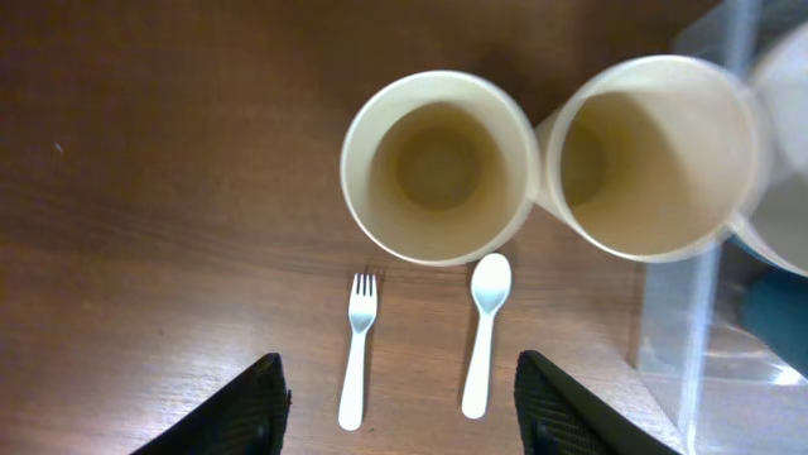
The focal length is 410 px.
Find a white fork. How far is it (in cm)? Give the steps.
Position in the image: (362, 305)
Edge pixels: (351, 430), (366, 274)
Apparent span = sqrt((366 - 351)**2 + (430 - 274)**2) = 157 px
Physical span ~ 15.6 cm
Distance = focal length * physical span / apparent span = 410 * 15.6 / 157 = 40.7 cm
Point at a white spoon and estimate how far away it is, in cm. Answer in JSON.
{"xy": [493, 272], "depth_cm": 35.8}
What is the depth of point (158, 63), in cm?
36.8
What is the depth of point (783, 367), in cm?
35.4
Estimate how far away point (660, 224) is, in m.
0.220
